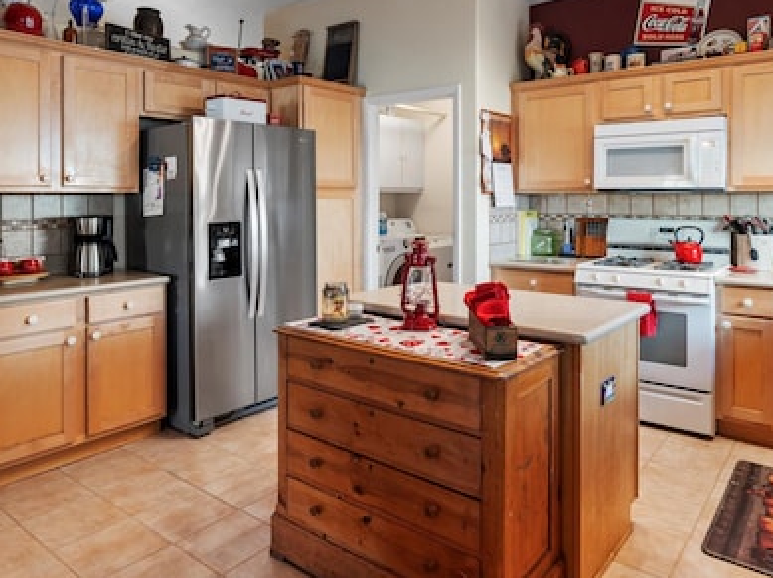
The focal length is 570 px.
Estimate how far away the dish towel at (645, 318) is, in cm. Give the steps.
Edges: (636, 289), (653, 336)
True size ≈ 20.2 cm
Apparent size = √((653 - 636)² + (336 - 289)²) = 50 px
Depth = focal length · true size / apparent size = 570 · 20.2 / 50 = 230.3 cm
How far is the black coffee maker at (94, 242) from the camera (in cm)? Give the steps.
Edges: (94, 214), (94, 277)
True size ≈ 36.4 cm
Apparent size = 277 - 214 = 63 px
Depth = focal length · true size / apparent size = 570 · 36.4 / 63 = 329.3 cm
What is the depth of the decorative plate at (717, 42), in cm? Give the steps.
Edges: (696, 45), (743, 42)
True size ≈ 29.7 cm
Apparent size = √((743 - 696)² + (45 - 42)²) = 47 px
Depth = focal length · true size / apparent size = 570 · 29.7 / 47 = 360.2 cm
